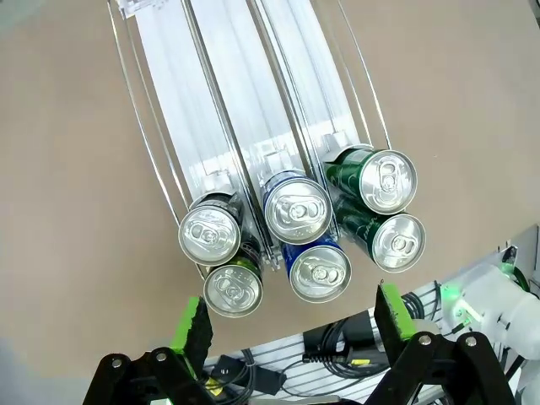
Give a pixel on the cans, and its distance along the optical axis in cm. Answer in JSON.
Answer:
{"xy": [297, 212], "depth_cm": 22.7}

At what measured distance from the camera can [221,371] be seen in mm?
564

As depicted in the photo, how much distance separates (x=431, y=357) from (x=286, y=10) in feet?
1.223

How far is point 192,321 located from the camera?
0.119 m

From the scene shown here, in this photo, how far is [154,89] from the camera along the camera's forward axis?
331 mm

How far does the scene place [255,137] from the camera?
1.138 ft

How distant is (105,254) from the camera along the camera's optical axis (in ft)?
1.218

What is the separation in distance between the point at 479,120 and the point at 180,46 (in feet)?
1.392

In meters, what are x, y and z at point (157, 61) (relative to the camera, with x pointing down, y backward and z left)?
(-0.174, -0.322, 0.135)

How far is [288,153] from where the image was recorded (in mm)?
352

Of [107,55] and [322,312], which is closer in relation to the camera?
[107,55]

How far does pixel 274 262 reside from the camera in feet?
1.238

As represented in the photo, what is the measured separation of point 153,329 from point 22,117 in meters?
0.367

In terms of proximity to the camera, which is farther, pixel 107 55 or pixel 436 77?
pixel 436 77

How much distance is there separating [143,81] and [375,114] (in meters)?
0.288

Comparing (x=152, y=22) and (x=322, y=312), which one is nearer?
(x=152, y=22)

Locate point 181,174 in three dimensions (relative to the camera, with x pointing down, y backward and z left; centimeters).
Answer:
(-3.8, -35.5, 10.5)

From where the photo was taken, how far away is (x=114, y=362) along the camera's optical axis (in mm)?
91
